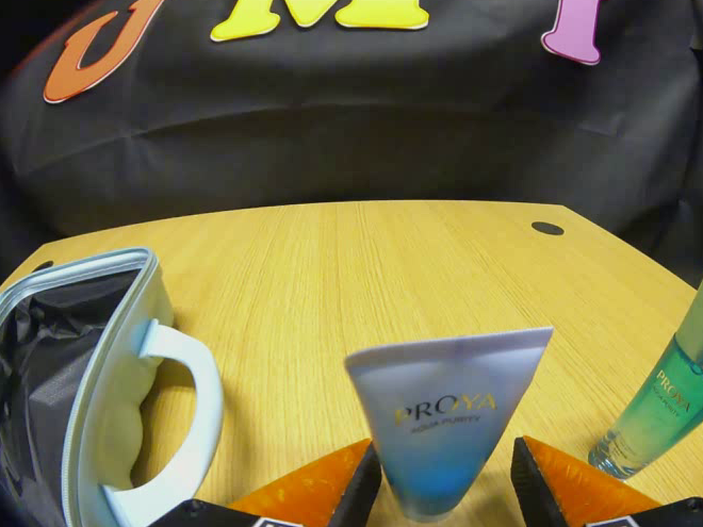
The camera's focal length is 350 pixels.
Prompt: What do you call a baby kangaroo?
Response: A joey

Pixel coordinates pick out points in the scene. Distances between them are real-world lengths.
Prompt: If I drew a straight line from the point at column 347, row 264 to the point at column 247, row 374, how long would it be?
Response: 17.5 centimetres

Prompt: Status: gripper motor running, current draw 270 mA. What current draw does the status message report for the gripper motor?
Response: The gripper motor is drawing 270 mA.

Prompt: Report the point-to-point distance between the green bottle at column 689, row 383 and the wooden table at column 413, row 267.
Response: 28.3 centimetres

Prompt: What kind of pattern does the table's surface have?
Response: A light wood grain

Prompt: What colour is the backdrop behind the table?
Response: The backdrop is black.

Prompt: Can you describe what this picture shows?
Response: A gripper with orange fingers is at a squeeze tube on a wooden table, with a green bottle to the right, an open handled bag to the left, and colourful letters on a black backdrop.

Prompt: Estimate the camera's range to the wooden table at column 413, row 267.
Response: 34.4 centimetres

